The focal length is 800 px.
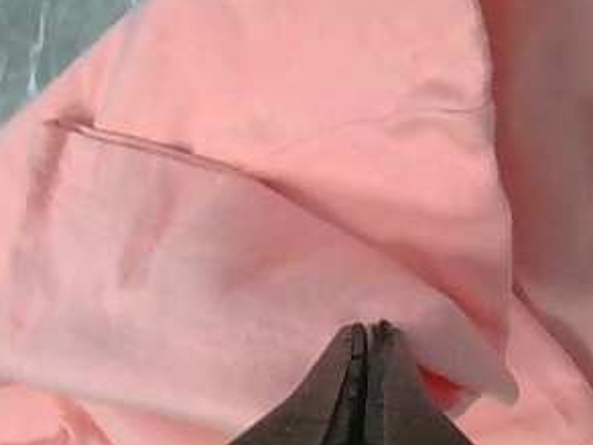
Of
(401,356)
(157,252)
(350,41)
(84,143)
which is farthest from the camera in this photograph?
(84,143)

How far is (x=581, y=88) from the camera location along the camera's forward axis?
0.173 m

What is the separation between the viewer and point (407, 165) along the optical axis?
18.4 centimetres

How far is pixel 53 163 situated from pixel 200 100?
0.216 feet

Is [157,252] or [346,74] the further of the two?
[157,252]

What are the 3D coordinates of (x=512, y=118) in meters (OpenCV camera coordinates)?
(0.050, -0.024, 0.182)

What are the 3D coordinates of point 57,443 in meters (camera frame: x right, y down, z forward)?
(-0.091, 0.086, 0.319)

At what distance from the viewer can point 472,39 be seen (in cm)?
16.1

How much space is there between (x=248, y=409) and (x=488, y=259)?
70 millimetres

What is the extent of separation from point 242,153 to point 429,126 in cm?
6.4

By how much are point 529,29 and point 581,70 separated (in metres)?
0.015

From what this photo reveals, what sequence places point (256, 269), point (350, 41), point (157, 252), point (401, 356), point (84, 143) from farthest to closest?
point (84, 143) > point (157, 252) > point (256, 269) > point (350, 41) > point (401, 356)

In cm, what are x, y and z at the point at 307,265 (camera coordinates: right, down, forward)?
(0.3, 1.0, 19.6)

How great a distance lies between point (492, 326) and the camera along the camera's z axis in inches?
6.90

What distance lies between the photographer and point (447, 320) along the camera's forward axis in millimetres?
165

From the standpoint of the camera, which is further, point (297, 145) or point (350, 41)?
point (297, 145)

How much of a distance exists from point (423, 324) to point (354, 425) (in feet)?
0.222

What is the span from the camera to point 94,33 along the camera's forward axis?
0.278 metres

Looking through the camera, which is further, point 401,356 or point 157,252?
point 157,252

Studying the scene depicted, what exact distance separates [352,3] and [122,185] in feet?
0.324

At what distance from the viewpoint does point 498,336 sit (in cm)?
17.5

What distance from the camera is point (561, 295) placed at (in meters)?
0.186

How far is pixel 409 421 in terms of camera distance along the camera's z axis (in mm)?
96
